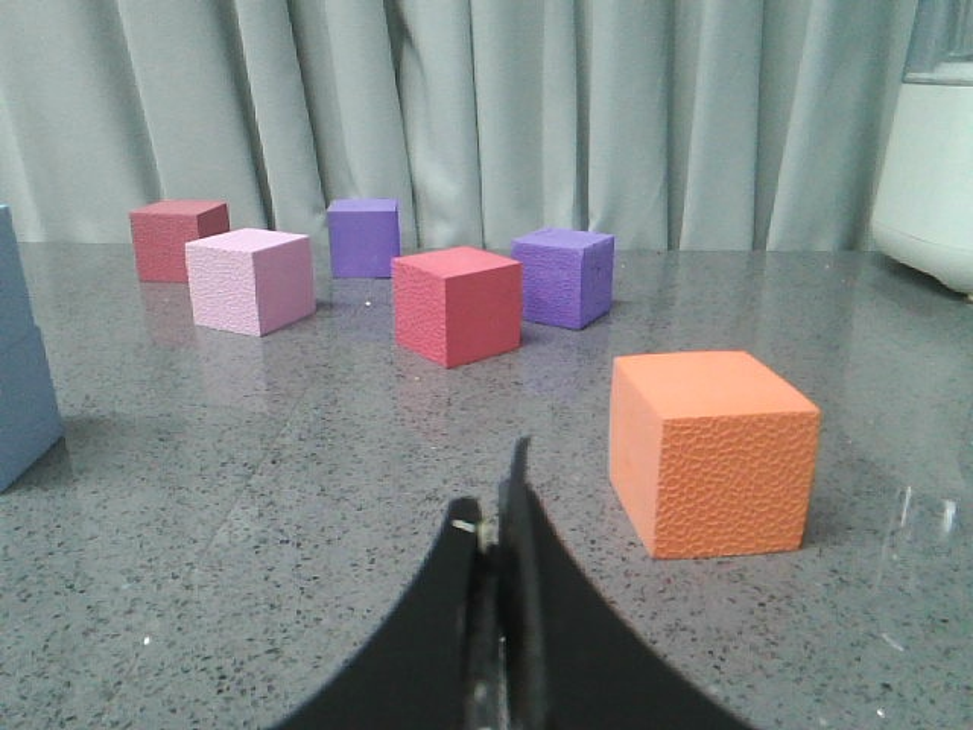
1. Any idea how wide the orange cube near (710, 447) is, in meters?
I'd estimate 0.084 meters.
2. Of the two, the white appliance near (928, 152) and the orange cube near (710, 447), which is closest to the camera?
Going with the orange cube.
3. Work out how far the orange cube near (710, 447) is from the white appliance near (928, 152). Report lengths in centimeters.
They're about 46.1 centimeters apart.
